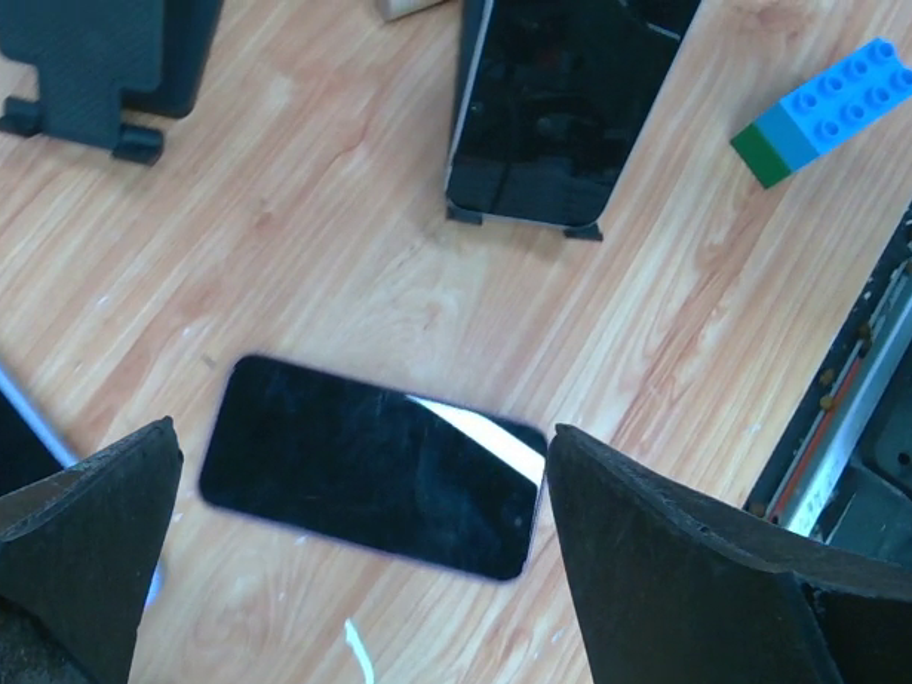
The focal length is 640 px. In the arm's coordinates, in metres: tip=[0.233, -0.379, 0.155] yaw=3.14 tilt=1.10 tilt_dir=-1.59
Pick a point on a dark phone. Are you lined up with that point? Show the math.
Dark phone: pixel (346, 459)
Going straight down, the gripper lands at: (350, 467)
Offset right in the image ≈ -0.002 m
Offset up in the image ≈ 0.003 m
Image right, in the arm's axes = (cos(yaw), sin(yaw)) = (cos(3.14), sin(3.14)) = (-1.000, 0.002)
Image up, in the arm's axes = (-sin(yaw), cos(yaw)) = (-0.002, -1.000)
Move = offset right * image right + offset up * image up = -0.002 * (-1.000, 0.002) + 0.003 * (-0.002, -1.000) = (0.002, -0.003) m
Goal = tip + move = (0.233, -0.379) + (0.002, -0.003) = (0.235, -0.382) m
Distance to move = sqrt(0.002^2 + (-0.003)^2) = 0.004 m
Lined up (within 0.02 m)? 0.004 < 0.02, so yes
